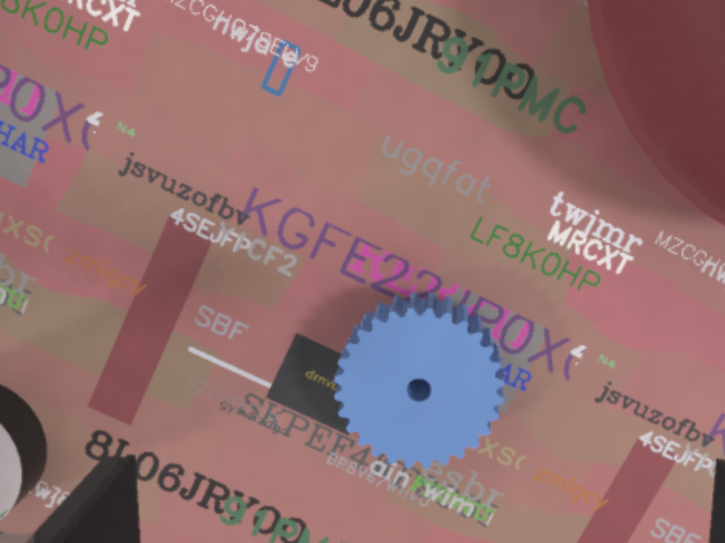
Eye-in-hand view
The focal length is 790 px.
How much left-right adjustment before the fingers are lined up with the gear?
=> left: 0.4 cm
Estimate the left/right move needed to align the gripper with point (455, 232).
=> right: 0.8 cm
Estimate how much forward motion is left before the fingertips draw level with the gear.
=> 9.7 cm
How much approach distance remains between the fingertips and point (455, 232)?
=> 11.3 cm
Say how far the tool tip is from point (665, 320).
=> 13.2 cm
